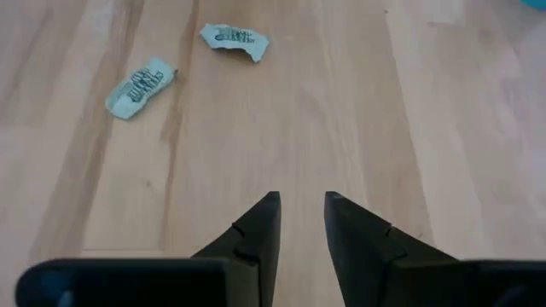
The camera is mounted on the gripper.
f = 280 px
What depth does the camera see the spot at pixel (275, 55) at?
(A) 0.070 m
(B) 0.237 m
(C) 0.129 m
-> B
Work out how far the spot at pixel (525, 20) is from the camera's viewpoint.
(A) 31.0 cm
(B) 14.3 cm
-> A
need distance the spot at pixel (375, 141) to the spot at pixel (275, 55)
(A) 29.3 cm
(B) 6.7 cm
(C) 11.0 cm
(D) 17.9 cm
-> C
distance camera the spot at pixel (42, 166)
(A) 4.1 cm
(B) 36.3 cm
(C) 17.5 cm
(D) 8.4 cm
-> C
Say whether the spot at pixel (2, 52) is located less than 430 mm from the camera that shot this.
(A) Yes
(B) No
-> A
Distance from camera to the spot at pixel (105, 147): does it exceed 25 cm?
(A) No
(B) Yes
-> A
